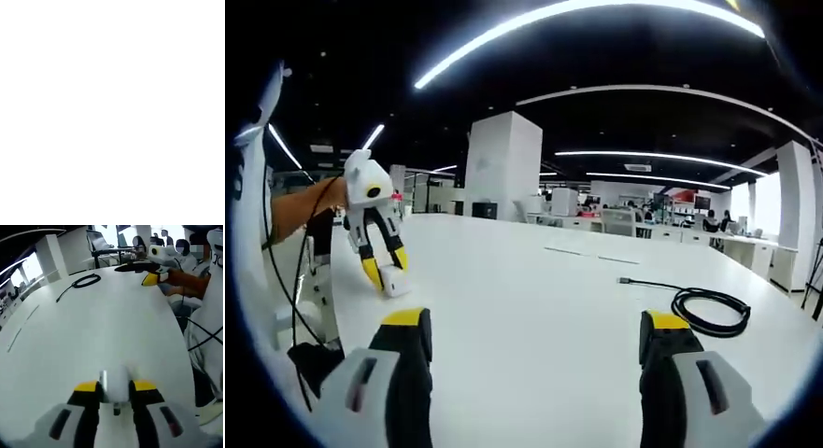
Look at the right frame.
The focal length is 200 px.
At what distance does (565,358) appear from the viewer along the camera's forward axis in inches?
5.84

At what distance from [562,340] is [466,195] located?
3798 millimetres

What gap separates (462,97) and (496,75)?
88.9 cm

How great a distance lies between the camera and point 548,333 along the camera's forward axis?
7.43 inches

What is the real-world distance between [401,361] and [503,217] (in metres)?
3.28

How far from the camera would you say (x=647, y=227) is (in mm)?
2174

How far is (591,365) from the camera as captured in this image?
13.8 centimetres

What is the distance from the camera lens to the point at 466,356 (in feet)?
0.46

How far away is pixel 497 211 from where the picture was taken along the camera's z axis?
3314 mm

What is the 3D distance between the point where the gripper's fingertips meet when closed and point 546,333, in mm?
84

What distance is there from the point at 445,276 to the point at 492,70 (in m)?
2.90

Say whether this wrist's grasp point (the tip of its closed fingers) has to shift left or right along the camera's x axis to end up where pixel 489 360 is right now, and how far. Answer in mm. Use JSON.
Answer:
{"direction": "left", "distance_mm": 51}

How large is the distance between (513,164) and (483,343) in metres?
3.39

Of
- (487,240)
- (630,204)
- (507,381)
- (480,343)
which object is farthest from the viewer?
(630,204)

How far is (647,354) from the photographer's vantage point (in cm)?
7.1

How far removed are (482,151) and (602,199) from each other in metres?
3.64

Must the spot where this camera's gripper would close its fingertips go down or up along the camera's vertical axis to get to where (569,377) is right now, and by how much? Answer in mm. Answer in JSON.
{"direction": "down", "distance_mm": 66}

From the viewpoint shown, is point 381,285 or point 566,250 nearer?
point 381,285

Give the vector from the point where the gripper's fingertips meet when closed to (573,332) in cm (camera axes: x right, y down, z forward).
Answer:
(3.0, 6.0, 6.4)

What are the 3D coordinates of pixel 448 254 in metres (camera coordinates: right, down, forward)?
(-0.221, 0.068, 0.467)

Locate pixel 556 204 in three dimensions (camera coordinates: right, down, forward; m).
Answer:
(0.298, -0.326, 2.806)

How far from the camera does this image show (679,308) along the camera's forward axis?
8.27 inches

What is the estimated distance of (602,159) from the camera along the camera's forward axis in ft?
16.41

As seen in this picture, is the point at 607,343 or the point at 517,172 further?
the point at 517,172

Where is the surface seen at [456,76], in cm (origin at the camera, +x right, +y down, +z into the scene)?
(-115.6, -224.3, 209.4)

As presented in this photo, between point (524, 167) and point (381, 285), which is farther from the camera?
point (524, 167)

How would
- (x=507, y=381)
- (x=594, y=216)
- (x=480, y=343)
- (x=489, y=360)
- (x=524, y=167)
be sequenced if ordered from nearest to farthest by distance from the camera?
(x=507, y=381), (x=489, y=360), (x=480, y=343), (x=594, y=216), (x=524, y=167)
